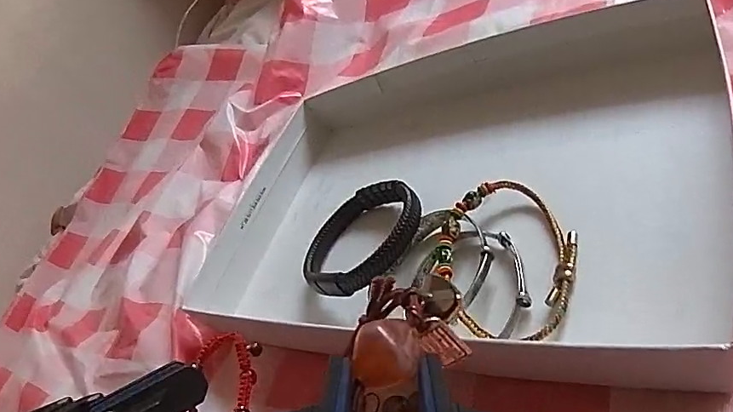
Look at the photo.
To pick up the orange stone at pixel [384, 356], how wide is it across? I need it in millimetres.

I'd estimate 17 millimetres.

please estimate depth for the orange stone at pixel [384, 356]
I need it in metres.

Somewhere near 0.123 metres.

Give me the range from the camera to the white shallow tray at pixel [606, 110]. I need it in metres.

I'd estimate 0.237 metres.

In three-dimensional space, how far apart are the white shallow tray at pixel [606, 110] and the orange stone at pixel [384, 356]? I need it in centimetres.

Just about 18.4 centimetres.

